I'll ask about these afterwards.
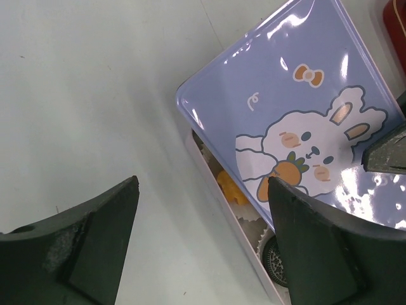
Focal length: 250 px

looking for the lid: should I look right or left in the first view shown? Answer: Right
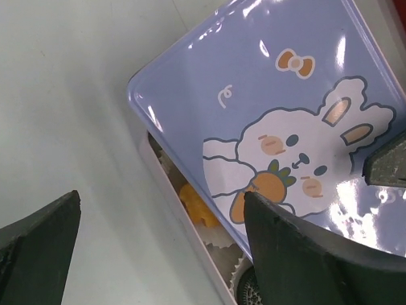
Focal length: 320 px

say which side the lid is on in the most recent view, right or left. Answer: Right
